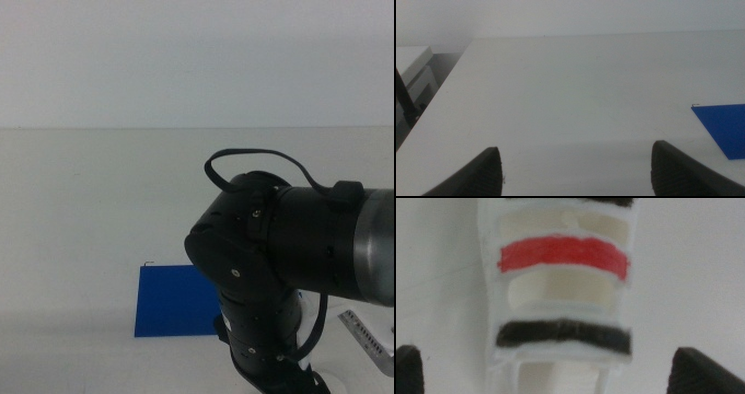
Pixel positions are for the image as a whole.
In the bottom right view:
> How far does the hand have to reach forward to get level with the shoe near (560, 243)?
About 1.8 cm.
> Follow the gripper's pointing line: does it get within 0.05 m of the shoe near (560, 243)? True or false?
True.
